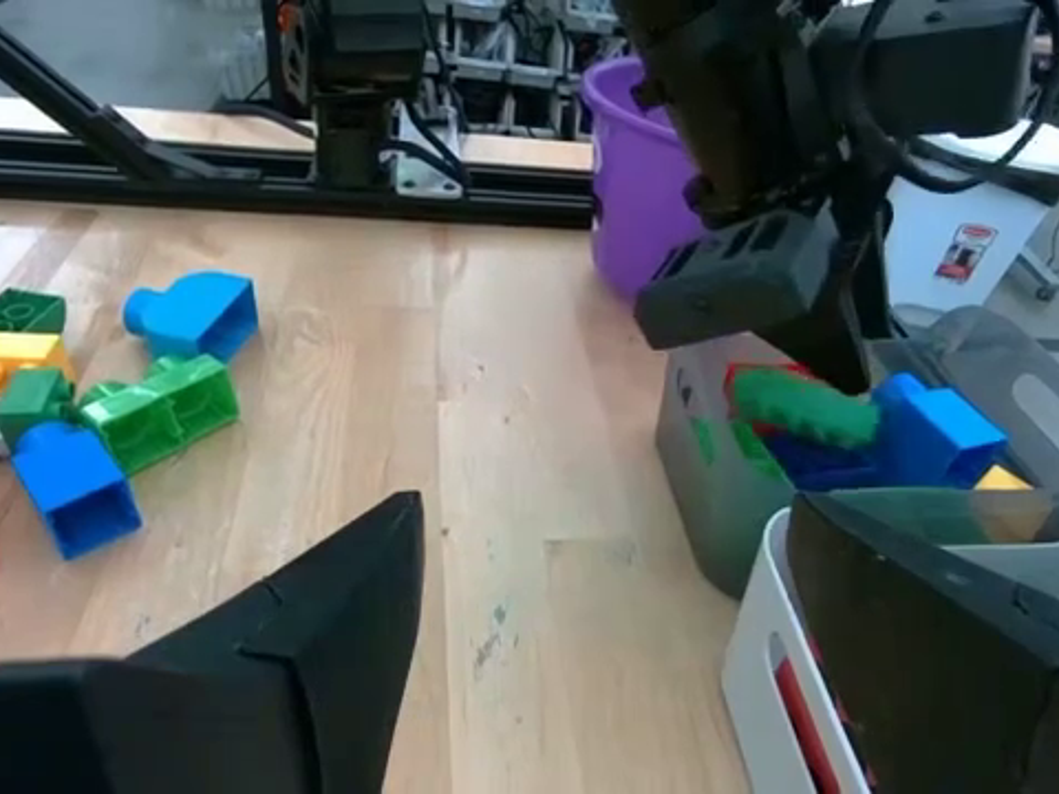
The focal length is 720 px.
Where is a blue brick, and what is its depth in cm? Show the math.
Pixel: (67, 470)
Opposite edges: (43, 424), (107, 540)
Size in the image = √((107 - 43)² + (540 - 424)²) = 132 px
True size ≈ 5.6 cm
Distance = focal length × true size / size in the image = 720 × 5.6 / 132 = 30.5 cm
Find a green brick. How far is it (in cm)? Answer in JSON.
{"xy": [27, 312], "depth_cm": 37.3}
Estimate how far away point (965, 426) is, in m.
0.326
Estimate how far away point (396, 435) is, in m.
0.370
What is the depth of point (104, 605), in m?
0.278
